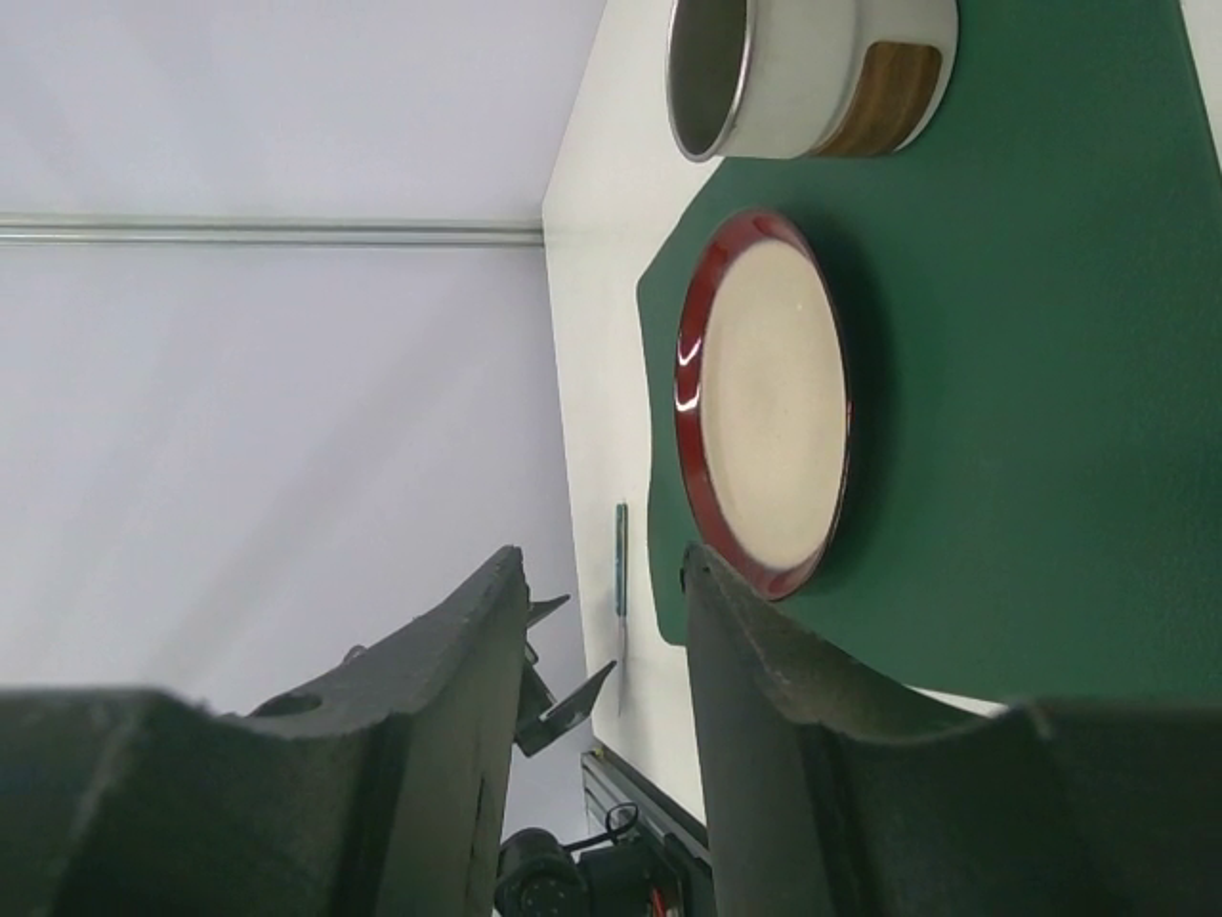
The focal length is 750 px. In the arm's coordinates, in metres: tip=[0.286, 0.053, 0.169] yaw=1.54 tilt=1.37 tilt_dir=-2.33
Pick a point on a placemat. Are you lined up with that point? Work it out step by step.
Placemat: pixel (1024, 262)
Spot straight below the gripper: (1199, 508)
Gap right in the picture ≈ -0.063 m
Gap up in the picture ≈ 0.067 m
Picture right, in the arm's axes = (cos(yaw), sin(yaw)) = (cos(1.54), sin(1.54)) = (0.031, 1.000)
Picture up, in the arm's axes = (-sin(yaw), cos(yaw)) = (-1.000, 0.031)
Move = gap right · picture right + gap up · picture up = -0.063 · (0.031, 1.000) + 0.067 · (-1.000, 0.031) = (-0.069, -0.061) m
Goal = tip + move = (0.286, 0.053) + (-0.069, -0.061) = (0.217, -0.008) m
Length of the move = √((-0.069)² + (-0.061)²) = 0.092 m
Lined up (within 0.02 m)? 0.092 ≥ 0.02, so no
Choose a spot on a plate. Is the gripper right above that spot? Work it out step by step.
Plate: pixel (760, 386)
Spot straight below the gripper: (1199, 508)
Gap right in the picture ≈ -0.229 m
Gap up in the picture ≈ 0.017 m
Picture right, in the arm's axes = (cos(yaw), sin(yaw)) = (cos(1.54), sin(1.54)) = (0.031, 1.000)
Picture up, in the arm's axes = (-sin(yaw), cos(yaw)) = (-1.000, 0.031)
Move = gap right · picture right + gap up · picture up = -0.229 · (0.031, 1.000) + 0.017 · (-1.000, 0.031) = (-0.024, -0.228) m
Goal = tip + move = (0.286, 0.053) + (-0.024, -0.228) = (0.262, -0.175) m
Length of the move = √((-0.024)² + (-0.228)²) = 0.229 m
Lined up (within 0.02 m)? 0.229 ≥ 0.02, so no
